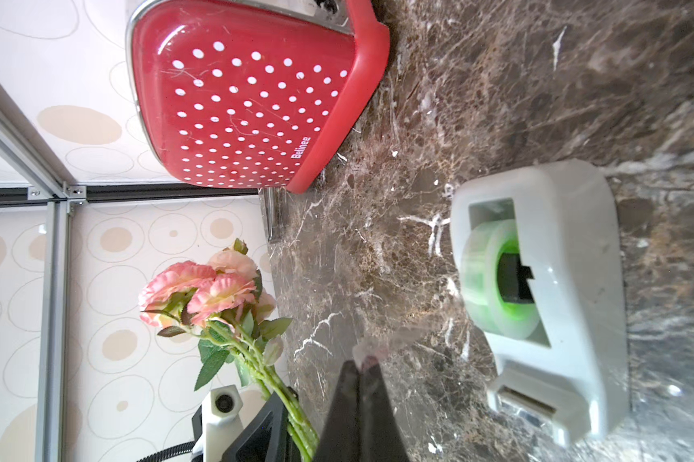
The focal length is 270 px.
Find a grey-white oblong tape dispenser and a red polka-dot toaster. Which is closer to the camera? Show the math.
Grey-white oblong tape dispenser: pixel (533, 218), depth ≈ 11.4 cm
Red polka-dot toaster: pixel (255, 83), depth ≈ 21.6 cm
Depths: 11.4 < 21.6
Answer: grey-white oblong tape dispenser
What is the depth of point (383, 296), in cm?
28.9
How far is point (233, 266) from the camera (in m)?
0.35
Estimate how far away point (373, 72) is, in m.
0.23
